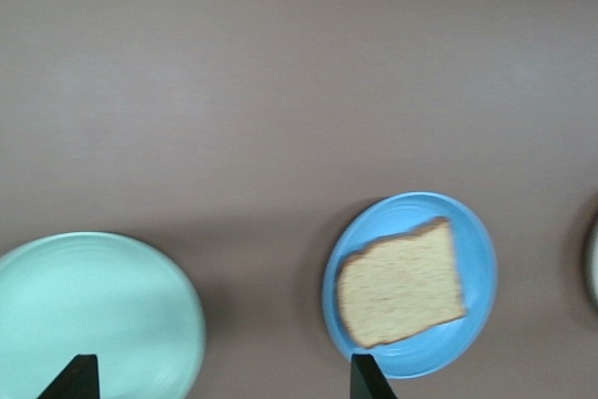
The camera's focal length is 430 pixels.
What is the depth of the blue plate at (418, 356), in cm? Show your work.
Actual size ≈ 19.7 cm
Edge pixels: (409, 193), (409, 377)
Size in the image = 377 - 193 = 184 px
Depth = focal length * actual size / size in the image = 430 * 19.7 / 184 = 46.0 cm
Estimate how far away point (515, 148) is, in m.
0.486
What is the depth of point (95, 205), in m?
0.382
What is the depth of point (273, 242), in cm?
42.6
